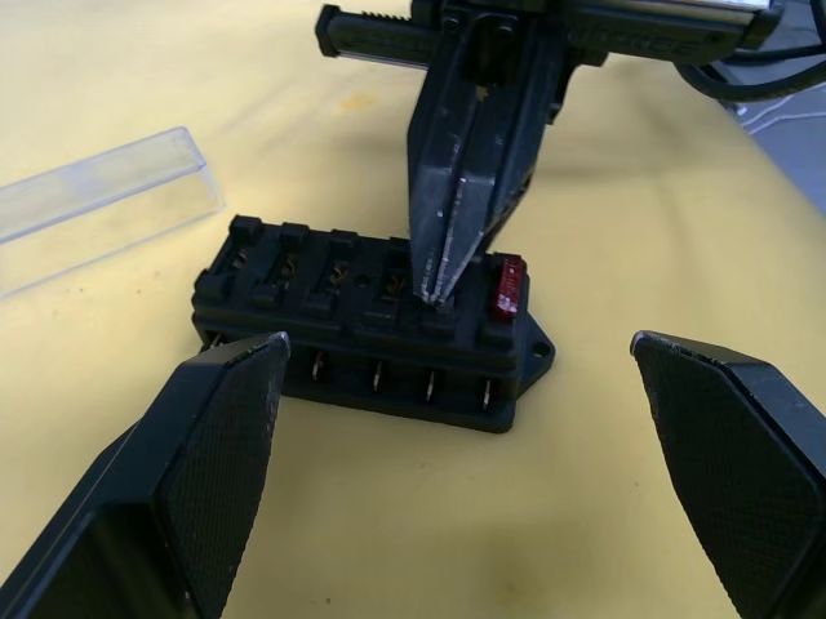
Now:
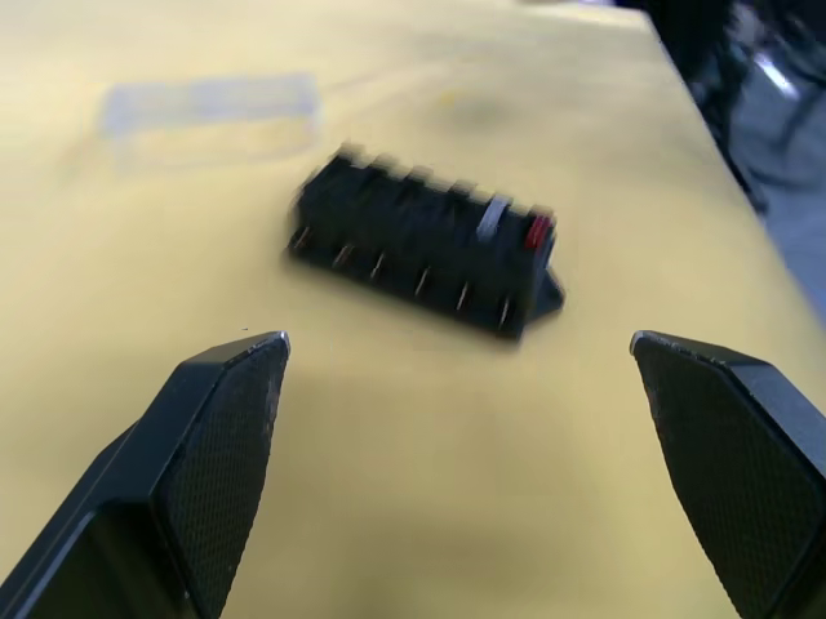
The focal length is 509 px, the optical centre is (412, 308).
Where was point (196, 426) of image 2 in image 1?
on the gripper
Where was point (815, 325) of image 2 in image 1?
out of view
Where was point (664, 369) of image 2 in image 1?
on the gripper
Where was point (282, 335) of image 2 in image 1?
on the gripper
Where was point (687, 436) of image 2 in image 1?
on the gripper
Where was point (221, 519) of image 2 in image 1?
on the gripper
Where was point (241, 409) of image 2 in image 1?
on the gripper
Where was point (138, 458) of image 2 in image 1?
on the gripper
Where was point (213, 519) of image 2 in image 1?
on the gripper
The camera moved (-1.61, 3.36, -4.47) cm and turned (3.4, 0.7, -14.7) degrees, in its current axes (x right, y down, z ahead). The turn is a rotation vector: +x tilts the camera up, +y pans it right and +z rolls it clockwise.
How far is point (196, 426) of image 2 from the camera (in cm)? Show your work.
Same point in image 1: it moves with the camera, so can't triangulate
Depth by eye ≈ 6.3 cm
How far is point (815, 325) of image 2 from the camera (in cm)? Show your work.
Same point in image 1: out of view, so can't triangulate
Depth by eye ≈ 20.0 cm
